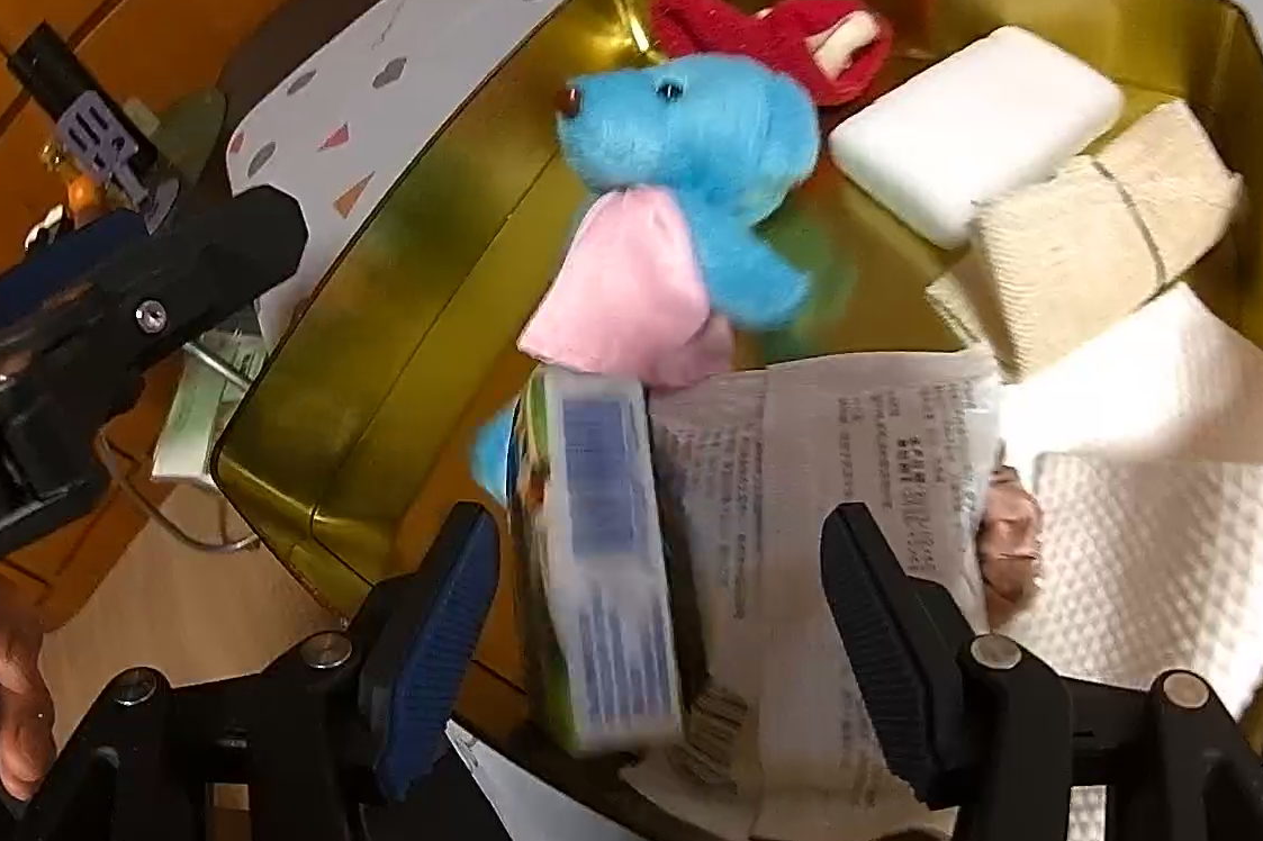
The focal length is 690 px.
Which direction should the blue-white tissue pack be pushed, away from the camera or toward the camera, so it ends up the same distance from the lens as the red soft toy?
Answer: away from the camera
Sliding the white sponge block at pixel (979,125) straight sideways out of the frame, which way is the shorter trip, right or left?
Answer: right
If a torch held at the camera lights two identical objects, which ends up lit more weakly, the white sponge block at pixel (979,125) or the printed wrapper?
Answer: the white sponge block
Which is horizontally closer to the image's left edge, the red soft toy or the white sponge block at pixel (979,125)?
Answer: the red soft toy
